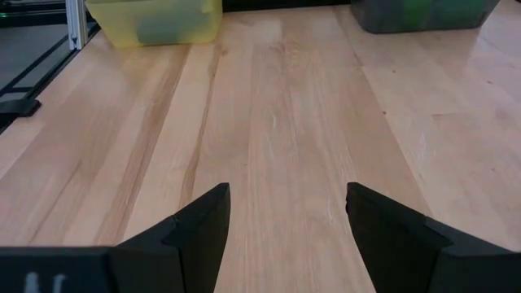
<question>End effector frame, image vertical: up or down toward the yellow bin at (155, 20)?</question>
<answer>Up</answer>
<question>Give the lateral move that would center the gripper on the yellow bin. Report lengths in cm. Round it.</question>
<answer>16cm to the left</answer>
